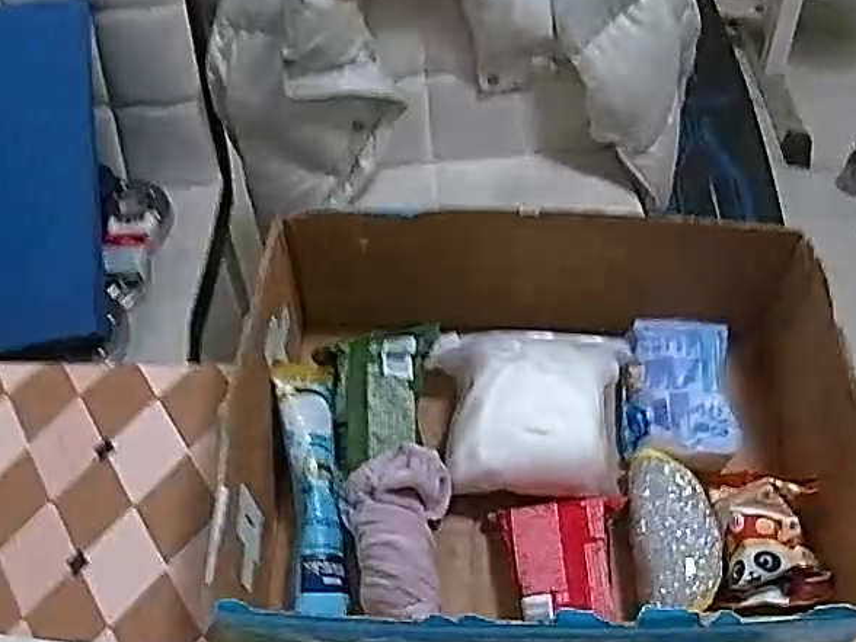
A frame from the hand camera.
Knock the silver pouch at (673, 548) into the green packet at (382, 387): which way does the green packet at (382, 387) go on camera, left or right? left
Suppose a laser rangefinder on the camera measures both. Which reflection returns sooner, the silver pouch at (673, 548) or the white puffy jacket at (454, 16)? the silver pouch
For someone being photographed and looking back at this camera, is the red packet at (564, 548) on their right or left? left
From the camera's spot, on which side of the blue tube at (316, 504) should I tell someone to look for the blue-white packet at (680, 380), right or left? right
Swinging the camera right or left: which one points it more away from the red packet at (564, 548)? left
